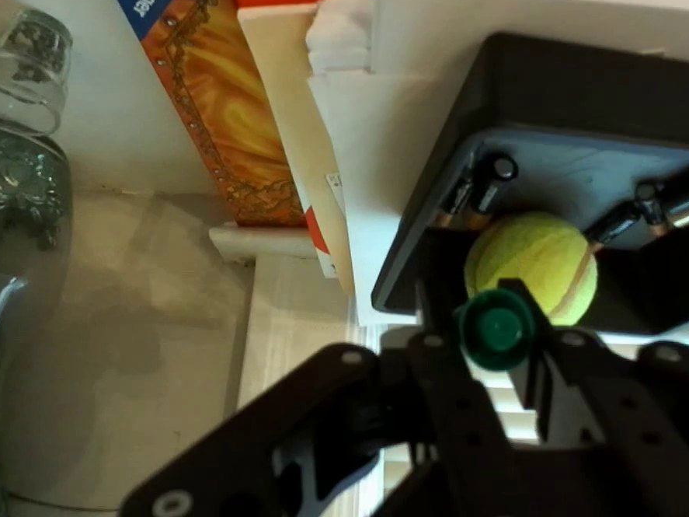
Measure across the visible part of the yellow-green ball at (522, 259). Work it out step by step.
True size ≈ 6.0 cm
Endpoints: (473, 244), (597, 283)
Size in pixels = √((597 − 473)² + (283 − 244)²) = 130 px
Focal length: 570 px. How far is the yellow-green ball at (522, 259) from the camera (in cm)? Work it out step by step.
Depth = focal length × true size / size in pixels = 570 × 6.0 / 130 = 26.3 cm
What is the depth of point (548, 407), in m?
0.125
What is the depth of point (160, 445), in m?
0.431
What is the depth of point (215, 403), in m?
0.443
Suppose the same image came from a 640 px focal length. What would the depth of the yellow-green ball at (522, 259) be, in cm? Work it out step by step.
Depth = focal length × true size / size in pixels = 640 × 6.0 / 130 = 29.5 cm
